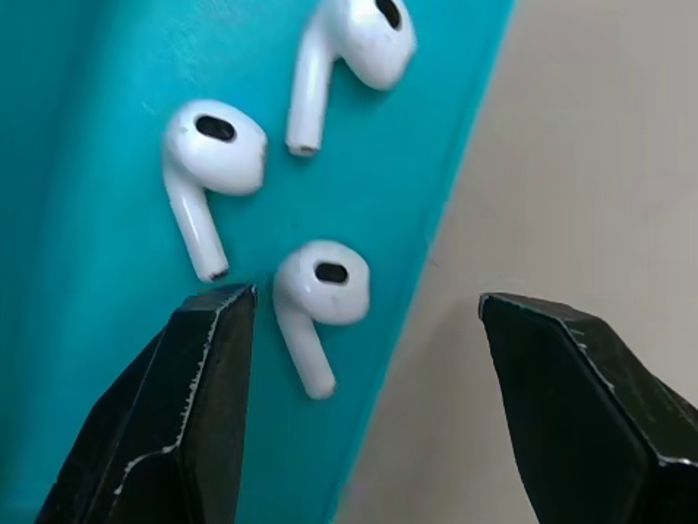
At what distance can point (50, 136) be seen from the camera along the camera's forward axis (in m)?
0.096

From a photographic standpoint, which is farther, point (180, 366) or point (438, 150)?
point (438, 150)

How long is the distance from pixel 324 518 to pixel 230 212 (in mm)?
64

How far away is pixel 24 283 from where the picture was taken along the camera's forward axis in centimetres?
10.0

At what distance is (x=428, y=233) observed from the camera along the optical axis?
4.60 inches

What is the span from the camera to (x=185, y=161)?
3.76 inches

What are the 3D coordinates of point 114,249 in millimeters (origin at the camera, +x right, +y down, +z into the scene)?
(-44, -2, 106)

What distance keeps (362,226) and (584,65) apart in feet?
0.182

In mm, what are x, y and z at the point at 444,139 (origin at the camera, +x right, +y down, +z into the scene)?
(19, -24, 114)

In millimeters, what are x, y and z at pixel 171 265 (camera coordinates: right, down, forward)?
(-34, 1, 108)

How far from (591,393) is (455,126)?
2.47 inches

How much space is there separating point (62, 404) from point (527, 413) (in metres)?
0.086

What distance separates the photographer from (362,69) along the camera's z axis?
0.102m

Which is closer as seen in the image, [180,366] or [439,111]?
[180,366]

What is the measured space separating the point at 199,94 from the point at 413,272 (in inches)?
2.11

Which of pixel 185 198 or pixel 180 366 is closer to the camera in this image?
pixel 180 366

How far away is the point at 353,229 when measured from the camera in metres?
0.114

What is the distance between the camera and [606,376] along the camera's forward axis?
68 mm

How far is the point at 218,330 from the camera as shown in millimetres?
76

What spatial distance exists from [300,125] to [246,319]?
3.6cm

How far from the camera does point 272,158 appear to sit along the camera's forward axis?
0.109m
